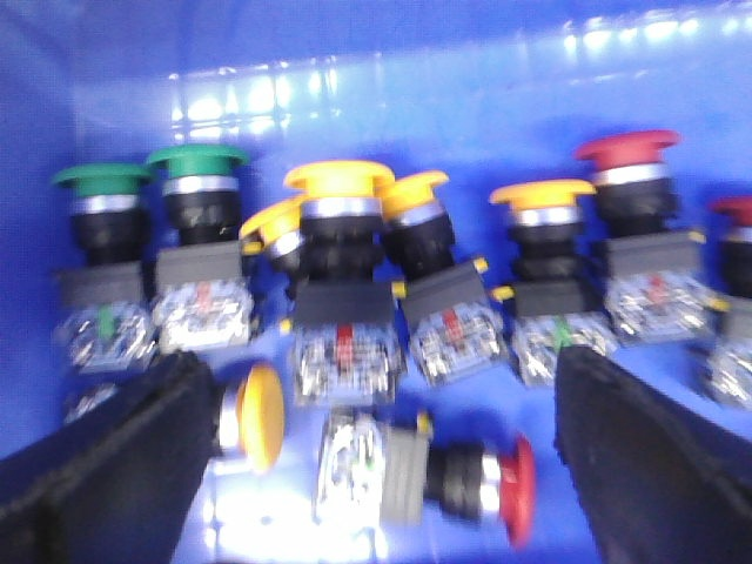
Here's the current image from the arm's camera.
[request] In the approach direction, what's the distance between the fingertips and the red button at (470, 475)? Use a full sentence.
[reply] Ignoring sideways offset, the red button at (470, 475) is ahead of the fingertips along the approach axis by 7.1cm.
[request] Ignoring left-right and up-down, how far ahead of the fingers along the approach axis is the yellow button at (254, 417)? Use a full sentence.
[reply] Depth-wise, along the approach, the yellow button at (254, 417) lies in front of the fingers by 7.7cm.
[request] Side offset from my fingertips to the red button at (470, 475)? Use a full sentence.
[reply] Laterally, the red button at (470, 475) lies away from the gripper tips by 3.5cm right.
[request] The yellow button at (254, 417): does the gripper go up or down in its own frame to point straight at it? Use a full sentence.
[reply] For pointing at the yellow button at (254, 417), the required vertical shift in the end effector's frame is down.
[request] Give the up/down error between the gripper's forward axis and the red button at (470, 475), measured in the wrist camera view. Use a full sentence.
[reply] Relative to where the jaws point in the wrist view, the red button at (470, 475) is 7.5cm down.
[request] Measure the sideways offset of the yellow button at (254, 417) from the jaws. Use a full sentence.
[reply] Measured sideways from the fingers, the position of the yellow button at (254, 417) is 4.2cm left.
